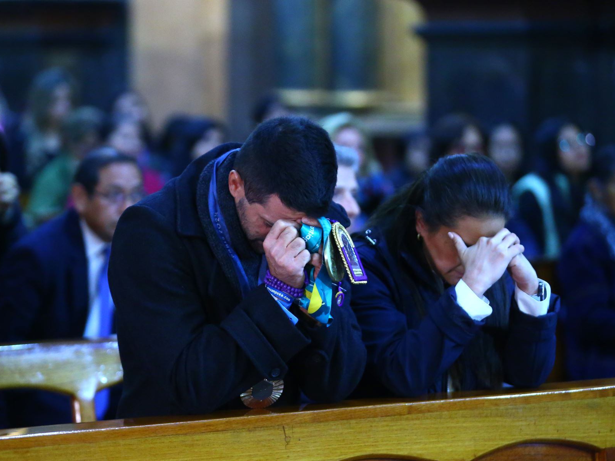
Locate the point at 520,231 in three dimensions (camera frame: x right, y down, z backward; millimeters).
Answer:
(1241, 6, -10079)

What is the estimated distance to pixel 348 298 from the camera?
441 cm

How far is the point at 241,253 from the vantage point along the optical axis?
13.8 ft

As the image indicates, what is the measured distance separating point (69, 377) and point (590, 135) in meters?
8.52

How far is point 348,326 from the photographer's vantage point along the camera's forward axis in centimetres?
426

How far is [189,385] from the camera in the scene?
394cm

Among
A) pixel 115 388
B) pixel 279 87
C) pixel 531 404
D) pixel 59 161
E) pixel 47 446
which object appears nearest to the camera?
pixel 47 446

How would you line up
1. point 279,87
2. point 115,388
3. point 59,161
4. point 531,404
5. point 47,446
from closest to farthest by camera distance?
point 47,446
point 531,404
point 115,388
point 59,161
point 279,87

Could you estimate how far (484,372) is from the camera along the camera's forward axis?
15.7ft

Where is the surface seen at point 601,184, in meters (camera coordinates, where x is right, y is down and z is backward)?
(1.48, -0.23, -8.68)

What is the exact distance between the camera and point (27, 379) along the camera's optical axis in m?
5.40

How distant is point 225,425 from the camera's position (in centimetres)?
375

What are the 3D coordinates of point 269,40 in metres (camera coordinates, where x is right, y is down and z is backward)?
(-0.43, -2.15, -19.55)

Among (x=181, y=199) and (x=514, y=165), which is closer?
(x=181, y=199)

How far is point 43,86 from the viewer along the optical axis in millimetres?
13421

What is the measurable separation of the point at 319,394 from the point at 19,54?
1469cm

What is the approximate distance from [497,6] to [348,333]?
9692 millimetres

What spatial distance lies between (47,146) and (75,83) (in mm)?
5453

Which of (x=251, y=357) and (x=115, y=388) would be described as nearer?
(x=251, y=357)

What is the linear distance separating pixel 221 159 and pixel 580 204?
271 inches

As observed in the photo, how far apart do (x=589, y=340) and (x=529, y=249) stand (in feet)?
6.55

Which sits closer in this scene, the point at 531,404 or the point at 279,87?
the point at 531,404

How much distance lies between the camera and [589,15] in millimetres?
14024
